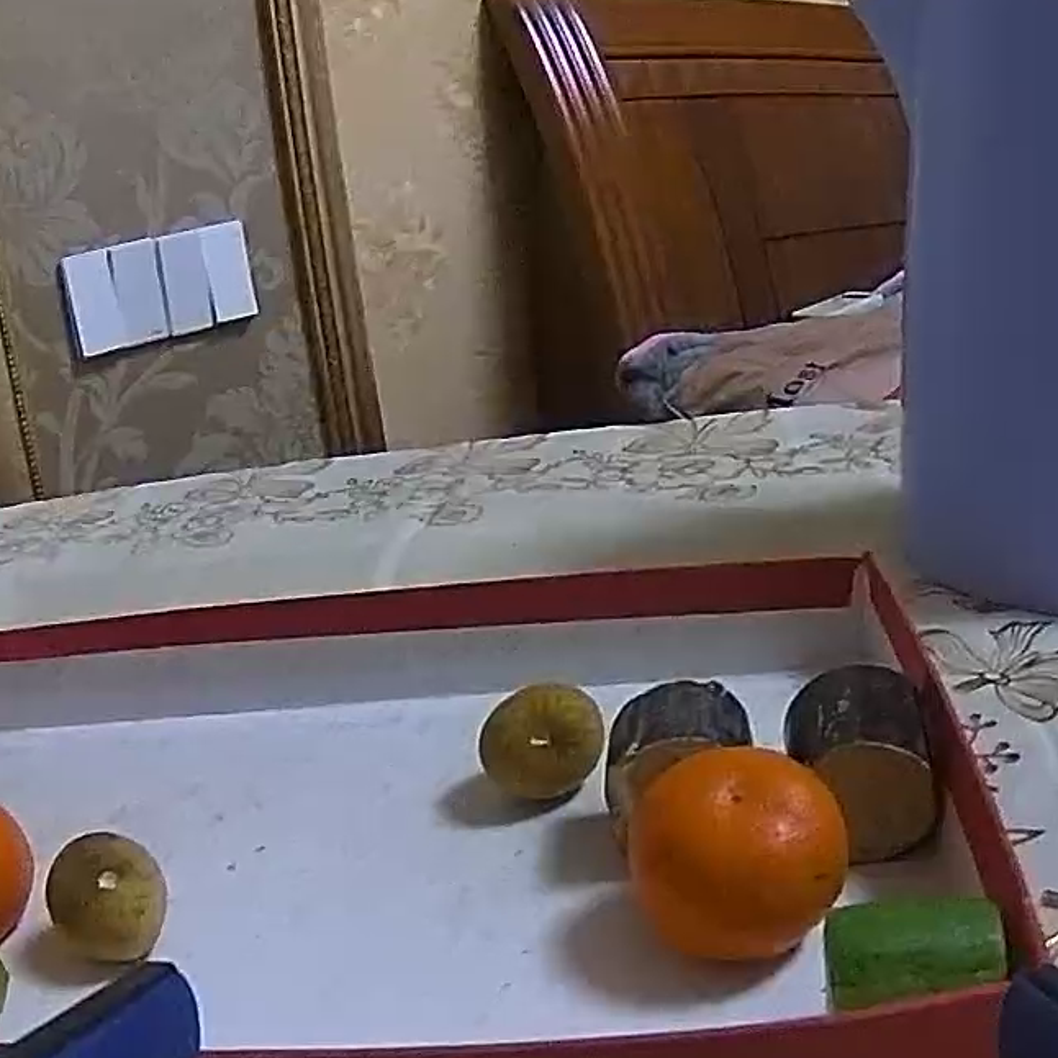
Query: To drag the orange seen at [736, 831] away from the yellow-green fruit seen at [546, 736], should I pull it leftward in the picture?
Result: no
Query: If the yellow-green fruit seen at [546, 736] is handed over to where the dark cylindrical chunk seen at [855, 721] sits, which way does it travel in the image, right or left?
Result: right
